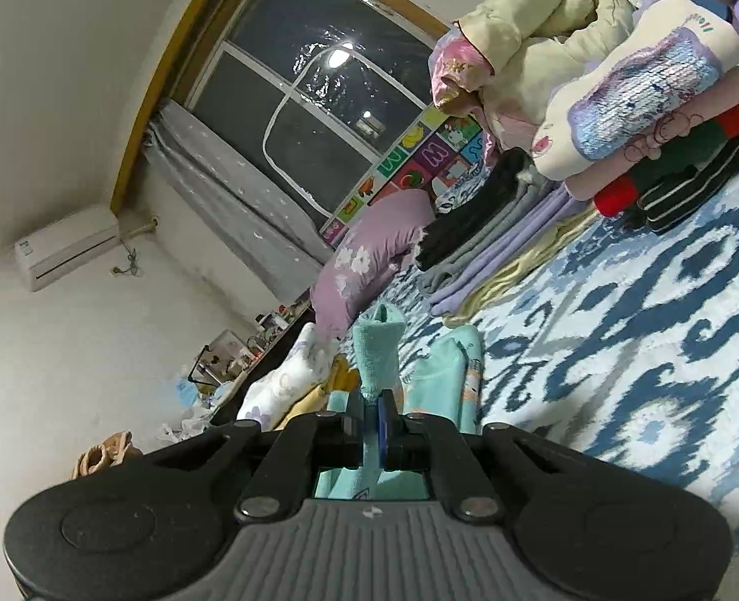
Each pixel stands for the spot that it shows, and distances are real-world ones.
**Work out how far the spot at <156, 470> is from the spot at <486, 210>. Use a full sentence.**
A string stretched from the spot at <156, 470> to the spot at <486, 210> would measure 45.4 cm.

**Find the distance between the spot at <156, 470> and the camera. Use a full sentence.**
Relative to the camera, the spot at <156, 470> sits at a depth of 5.8 cm.

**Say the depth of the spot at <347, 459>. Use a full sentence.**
The distance from the camera to the spot at <347, 459> is 9.2 cm.

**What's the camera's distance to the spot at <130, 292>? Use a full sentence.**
The spot at <130, 292> appears at a camera distance of 209.1 cm.

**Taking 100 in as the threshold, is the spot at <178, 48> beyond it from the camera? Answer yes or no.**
no

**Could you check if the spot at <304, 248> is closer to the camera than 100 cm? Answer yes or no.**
no

